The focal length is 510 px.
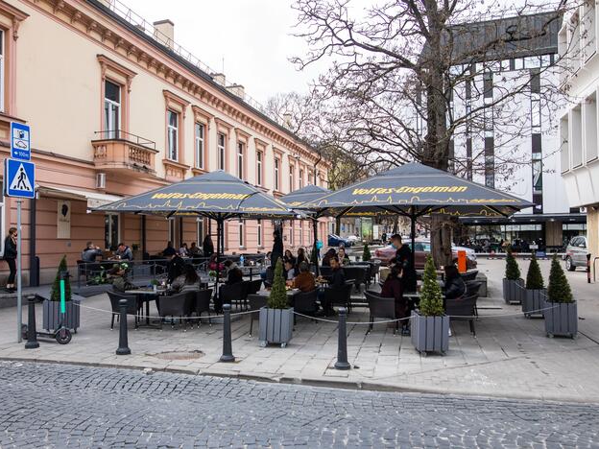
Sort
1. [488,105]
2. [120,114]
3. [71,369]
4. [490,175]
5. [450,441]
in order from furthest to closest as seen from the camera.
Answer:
[120,114], [490,175], [488,105], [71,369], [450,441]

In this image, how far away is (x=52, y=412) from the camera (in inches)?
203

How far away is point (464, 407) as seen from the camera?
5.61 m

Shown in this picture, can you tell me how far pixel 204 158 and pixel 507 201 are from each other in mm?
19135

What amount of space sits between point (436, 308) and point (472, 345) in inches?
54.3

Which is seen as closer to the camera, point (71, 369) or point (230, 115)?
point (71, 369)

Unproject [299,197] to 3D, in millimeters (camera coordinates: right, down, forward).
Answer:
(-17, -797, 14841)

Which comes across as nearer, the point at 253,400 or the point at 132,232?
the point at 253,400

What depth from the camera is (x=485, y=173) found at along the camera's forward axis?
1540 cm

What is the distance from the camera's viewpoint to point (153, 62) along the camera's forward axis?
20728 mm

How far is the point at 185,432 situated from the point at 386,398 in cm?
240

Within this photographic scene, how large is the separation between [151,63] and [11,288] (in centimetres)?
1126

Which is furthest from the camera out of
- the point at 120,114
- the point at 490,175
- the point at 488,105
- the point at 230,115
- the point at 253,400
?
the point at 230,115

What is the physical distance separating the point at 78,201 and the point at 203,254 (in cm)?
654

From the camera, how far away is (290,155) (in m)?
39.2

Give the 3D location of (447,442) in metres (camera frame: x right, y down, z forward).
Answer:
(1.31, 1.94, 4.56)

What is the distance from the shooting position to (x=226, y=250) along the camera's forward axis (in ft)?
91.3

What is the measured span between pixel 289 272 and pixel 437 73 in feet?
20.9

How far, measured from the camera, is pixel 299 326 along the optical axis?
10207 millimetres

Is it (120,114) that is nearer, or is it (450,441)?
(450,441)

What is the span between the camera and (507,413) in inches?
214

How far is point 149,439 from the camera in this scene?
4495mm

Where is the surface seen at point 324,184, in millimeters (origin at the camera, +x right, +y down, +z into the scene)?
(2522, -3972, 50842)
